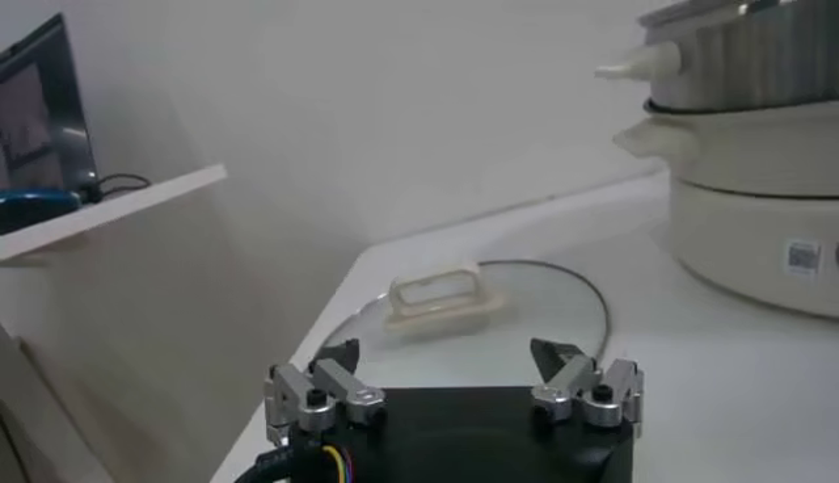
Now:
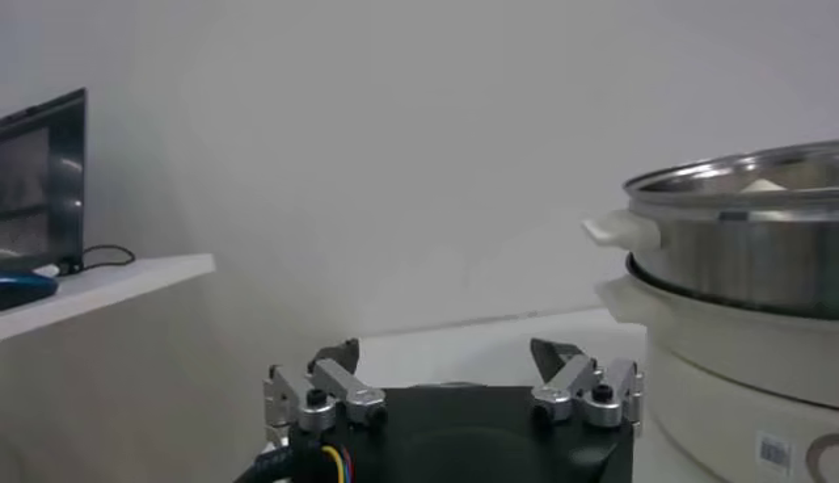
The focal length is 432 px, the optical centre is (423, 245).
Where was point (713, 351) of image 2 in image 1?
[739, 167]
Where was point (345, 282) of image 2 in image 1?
[359, 190]
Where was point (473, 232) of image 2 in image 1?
[483, 121]
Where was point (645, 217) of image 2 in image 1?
[663, 41]
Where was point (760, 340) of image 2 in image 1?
[790, 141]
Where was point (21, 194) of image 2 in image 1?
[27, 139]
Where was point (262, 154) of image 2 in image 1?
[256, 66]
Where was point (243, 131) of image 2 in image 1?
[232, 44]
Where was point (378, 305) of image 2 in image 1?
[395, 209]
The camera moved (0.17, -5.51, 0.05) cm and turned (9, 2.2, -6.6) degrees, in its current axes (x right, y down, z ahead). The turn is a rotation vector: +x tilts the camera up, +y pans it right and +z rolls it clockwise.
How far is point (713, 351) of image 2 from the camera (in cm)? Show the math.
In image 1: (739, 167)
Lens distortion: small
Without the rotation = (739, 167) rotated by (-9, -2.2, 6.6) degrees = (714, 271)
Disparity in y = 271 - 351 = -80 px
Pixels from centre = 271 - 245 = 26 px
Depth = (focal length * move down - pixels from centre * move ahead) / disparity = (432 * (-5.51) - 26 * 0.05) / (-80) = (-2380.32 - 1.3) / (-80) = -2381.62 / (-80) = 29.8 cm
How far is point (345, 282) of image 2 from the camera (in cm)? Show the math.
In image 1: (359, 190)
Lens distortion: small
Without the rotation = (359, 190) rotated by (-9, -2.2, 6.6) degrees = (345, 250)
Disparity in y = 250 - 282 = -32 px
Pixels from centre = 250 - 245 = 5 px
Depth = (focal length * move down - pixels from centre * move ahead) / disparity = (432 * (-5.51) - 5 * 0.05) / (-32) = (-2380.32 - 0.25) / (-32) = -2380.57 / (-32) = 74.4 cm
